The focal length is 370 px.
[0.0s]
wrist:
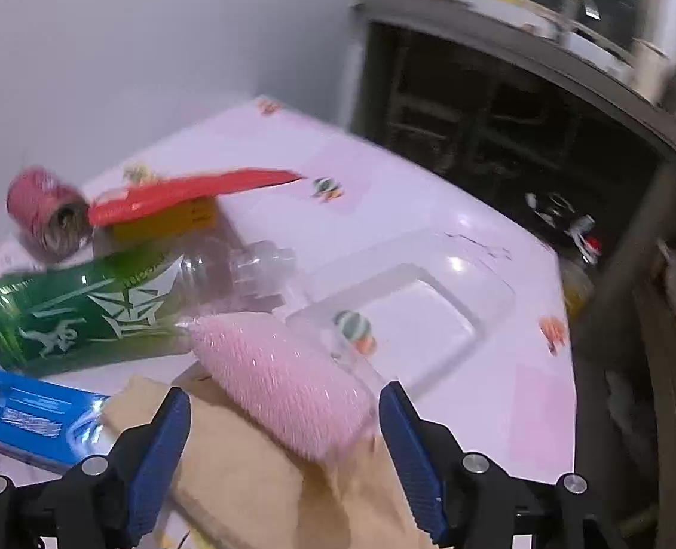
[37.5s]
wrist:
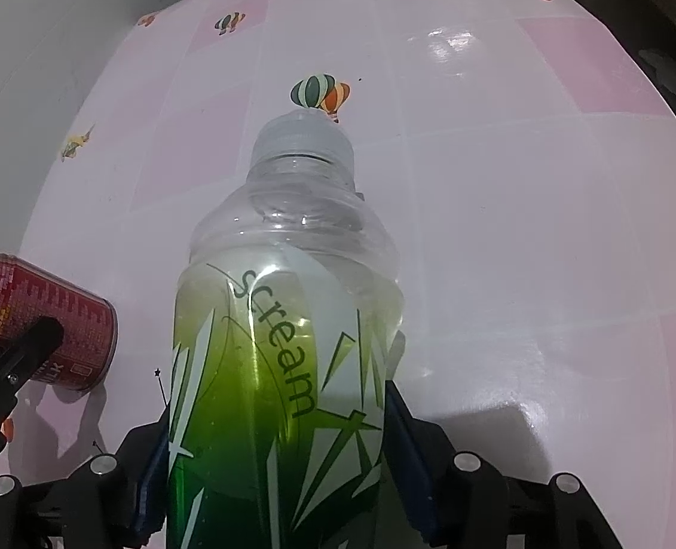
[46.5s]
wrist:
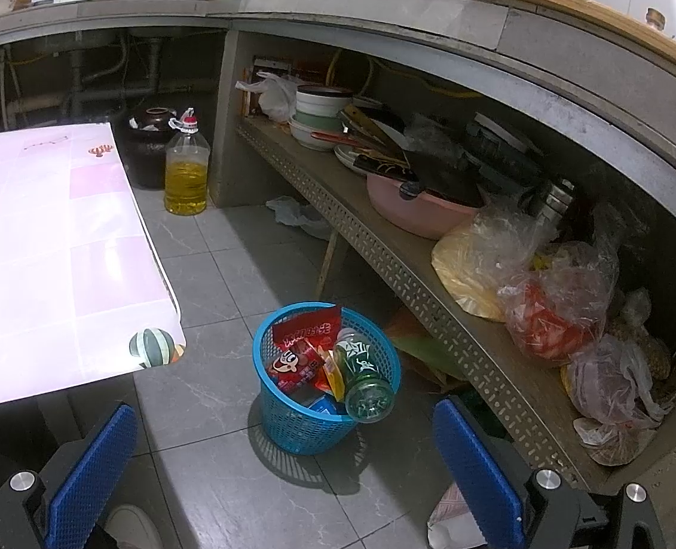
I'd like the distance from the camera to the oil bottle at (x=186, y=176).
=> 1.164 meters
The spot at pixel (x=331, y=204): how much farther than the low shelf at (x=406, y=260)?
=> 0.141 meters
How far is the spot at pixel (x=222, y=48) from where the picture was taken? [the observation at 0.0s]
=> 0.538 meters
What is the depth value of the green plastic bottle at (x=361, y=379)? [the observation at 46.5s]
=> 0.501 meters
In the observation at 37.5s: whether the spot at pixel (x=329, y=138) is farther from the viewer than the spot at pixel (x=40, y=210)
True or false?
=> False
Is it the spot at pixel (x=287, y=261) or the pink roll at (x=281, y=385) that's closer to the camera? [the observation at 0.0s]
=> The pink roll at (x=281, y=385)
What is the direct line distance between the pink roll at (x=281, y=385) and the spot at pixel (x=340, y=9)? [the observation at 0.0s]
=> 1.072 meters
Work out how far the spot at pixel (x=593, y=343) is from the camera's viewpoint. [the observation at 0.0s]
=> 0.942 meters
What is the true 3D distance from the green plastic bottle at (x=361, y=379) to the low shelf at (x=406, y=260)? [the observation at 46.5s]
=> 0.216 meters
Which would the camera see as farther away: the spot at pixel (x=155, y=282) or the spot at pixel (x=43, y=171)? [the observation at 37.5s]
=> The spot at pixel (x=43, y=171)
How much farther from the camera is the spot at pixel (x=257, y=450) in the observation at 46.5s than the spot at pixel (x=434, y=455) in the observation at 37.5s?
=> 0.559 meters
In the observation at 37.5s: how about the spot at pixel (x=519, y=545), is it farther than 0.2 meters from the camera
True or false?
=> False
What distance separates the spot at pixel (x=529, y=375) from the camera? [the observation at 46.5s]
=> 0.457 meters
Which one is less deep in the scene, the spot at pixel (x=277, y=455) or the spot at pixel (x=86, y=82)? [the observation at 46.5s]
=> The spot at pixel (x=277, y=455)
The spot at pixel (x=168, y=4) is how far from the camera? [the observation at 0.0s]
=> 0.383 meters
